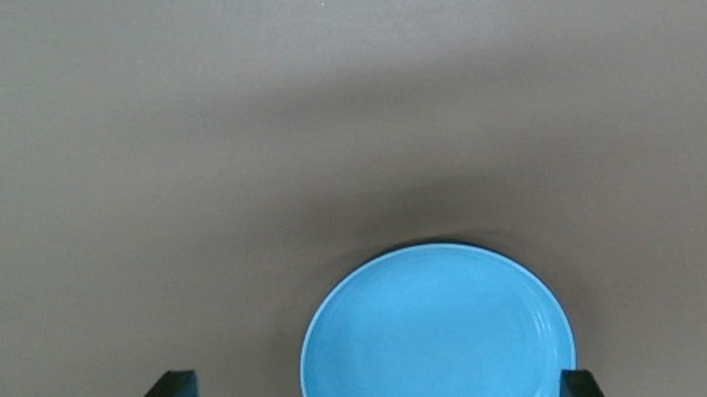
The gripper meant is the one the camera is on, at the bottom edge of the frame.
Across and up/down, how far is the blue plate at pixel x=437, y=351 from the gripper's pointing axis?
0.023 metres right / 0.111 metres down.
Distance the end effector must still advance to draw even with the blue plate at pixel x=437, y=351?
0.283 metres.
